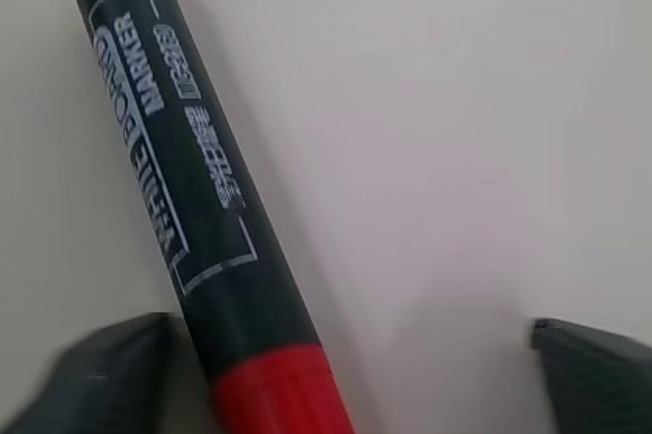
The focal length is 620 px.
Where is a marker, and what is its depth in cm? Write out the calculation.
Position in the image: (275, 394)
Endpoints: (174, 285), (278, 246)
Size in the image = sqrt((278 - 174)**2 + (285 - 246)**2) = 111 px
Actual size ~ 1.6 cm
Distance = focal length * actual size / size in the image = 620 * 1.6 / 111 = 8.9 cm
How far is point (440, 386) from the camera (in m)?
0.099
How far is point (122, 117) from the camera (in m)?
0.102
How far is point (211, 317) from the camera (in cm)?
8.8
